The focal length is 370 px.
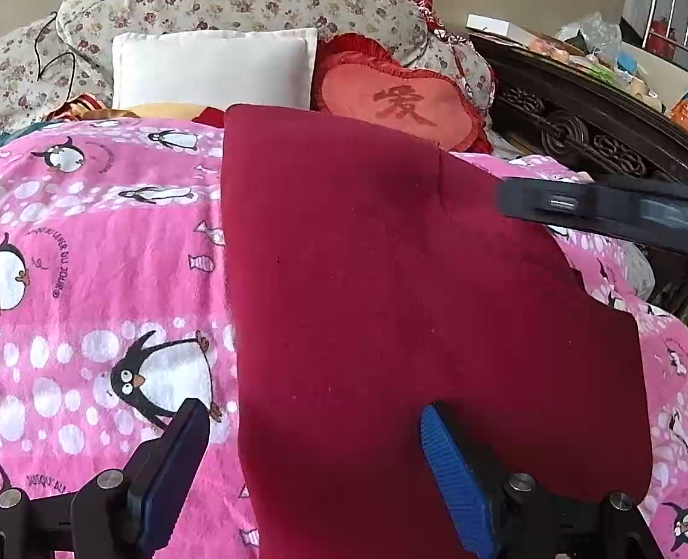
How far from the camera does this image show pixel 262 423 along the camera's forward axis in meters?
0.120

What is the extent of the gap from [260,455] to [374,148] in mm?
163

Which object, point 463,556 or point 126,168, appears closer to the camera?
point 463,556

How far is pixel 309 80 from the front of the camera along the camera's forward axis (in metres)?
0.674

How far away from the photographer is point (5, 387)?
117 millimetres

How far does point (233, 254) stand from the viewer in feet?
0.509

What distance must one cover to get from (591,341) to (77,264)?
0.877 ft

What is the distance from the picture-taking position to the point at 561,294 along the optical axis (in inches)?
6.67

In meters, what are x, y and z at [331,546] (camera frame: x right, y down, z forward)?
(-0.003, 0.087, 0.100)

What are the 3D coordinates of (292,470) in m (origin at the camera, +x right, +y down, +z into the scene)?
(-0.017, 0.064, 0.112)

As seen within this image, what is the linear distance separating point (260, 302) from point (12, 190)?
209 mm

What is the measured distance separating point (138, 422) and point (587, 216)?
20.8 centimetres

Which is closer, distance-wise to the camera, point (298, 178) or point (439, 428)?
point (439, 428)

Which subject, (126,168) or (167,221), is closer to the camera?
(167,221)

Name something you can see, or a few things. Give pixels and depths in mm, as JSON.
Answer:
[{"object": "white pillow", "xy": [213, 68], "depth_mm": 562}, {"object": "dark red garment", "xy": [410, 346], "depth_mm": 139}, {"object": "dark carved cabinet", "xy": [597, 135], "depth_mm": 793}, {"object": "red heart cushion", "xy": [404, 101], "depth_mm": 712}, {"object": "pink penguin bedspread", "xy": [17, 316], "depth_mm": 131}]

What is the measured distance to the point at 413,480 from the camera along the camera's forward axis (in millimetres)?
113

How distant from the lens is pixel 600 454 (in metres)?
0.126

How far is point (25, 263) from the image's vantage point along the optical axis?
0.470 feet
